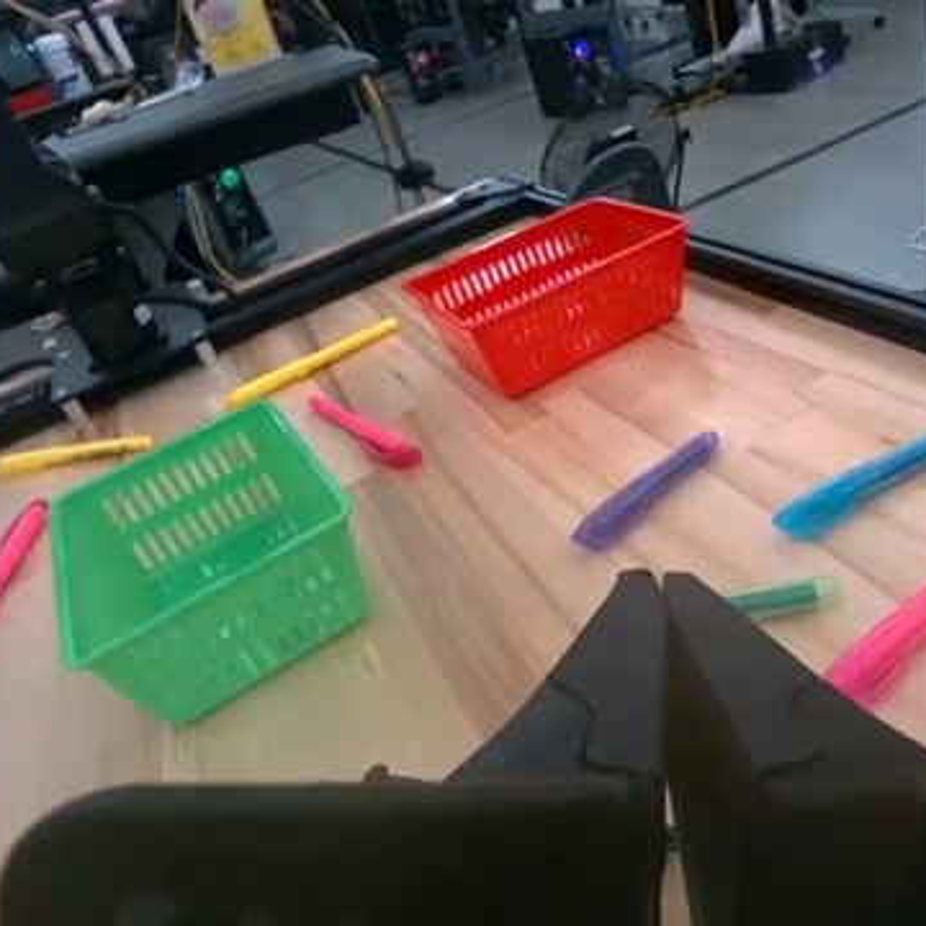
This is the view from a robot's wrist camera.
Going by the picture alone, is the purple marker located at (623, 510) up or down from the pink marker located at (870, 664)? Pick one.
A. up
B. down
A.
Moving forward 20 centimeters, would the gripper's fingertips stop short of the purple marker located at (623, 510)?
A. Yes
B. No
A.
Which horizontal direction should the purple marker located at (623, 510) be moved so that it is in the centre of the image, not off to one side?
A. left
B. right
A.
To place the purple marker located at (623, 510) at the pink marker located at (870, 664), which direction across the image would it travel, left or right?
A. left
B. right
B.
